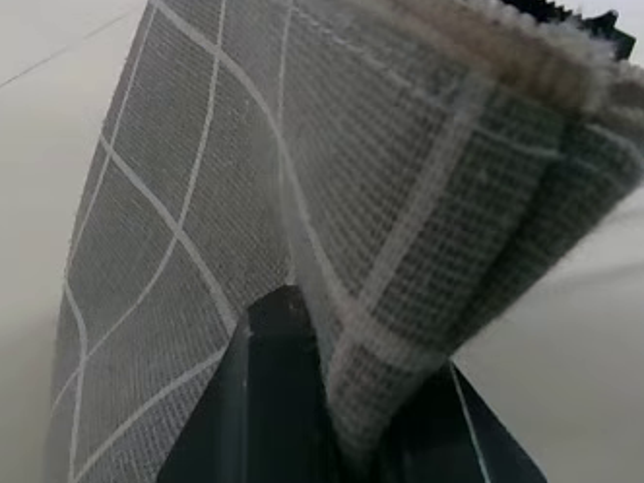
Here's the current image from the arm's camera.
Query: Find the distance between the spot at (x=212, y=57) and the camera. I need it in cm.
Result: Somewhere near 13.8 cm.
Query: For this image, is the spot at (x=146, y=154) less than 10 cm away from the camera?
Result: No.
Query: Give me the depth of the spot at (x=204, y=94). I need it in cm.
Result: The spot at (x=204, y=94) sits about 13.7 cm away.
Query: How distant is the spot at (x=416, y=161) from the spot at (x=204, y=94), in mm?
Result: I'd say 84 mm.
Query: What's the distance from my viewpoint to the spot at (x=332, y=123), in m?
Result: 0.074 m, roughly.
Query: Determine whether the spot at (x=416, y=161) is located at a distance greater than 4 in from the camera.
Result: No.
